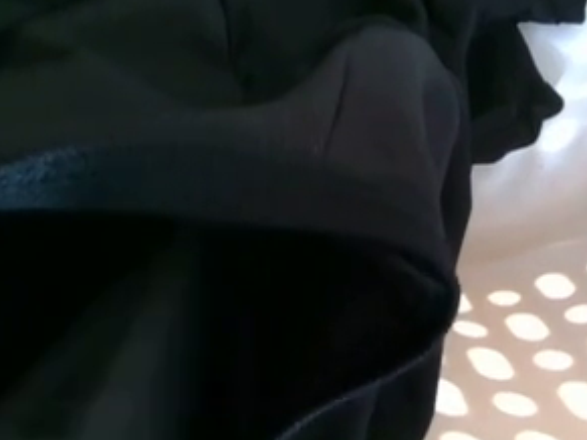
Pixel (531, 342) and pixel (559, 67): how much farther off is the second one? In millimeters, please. 96
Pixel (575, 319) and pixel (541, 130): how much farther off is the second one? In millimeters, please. 90
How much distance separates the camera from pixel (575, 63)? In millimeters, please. 396
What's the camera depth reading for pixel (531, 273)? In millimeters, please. 357
